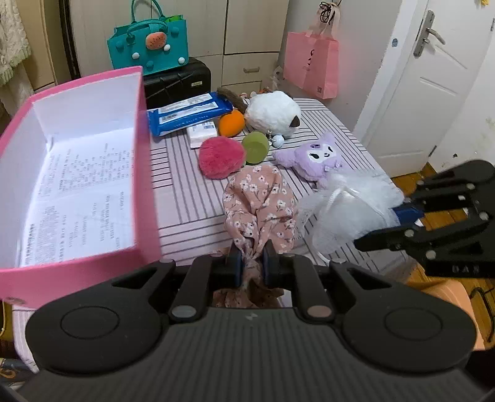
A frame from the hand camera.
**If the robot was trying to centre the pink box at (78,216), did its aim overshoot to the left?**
no

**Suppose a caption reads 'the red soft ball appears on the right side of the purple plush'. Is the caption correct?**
no

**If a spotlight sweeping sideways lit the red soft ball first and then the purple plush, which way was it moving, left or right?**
right

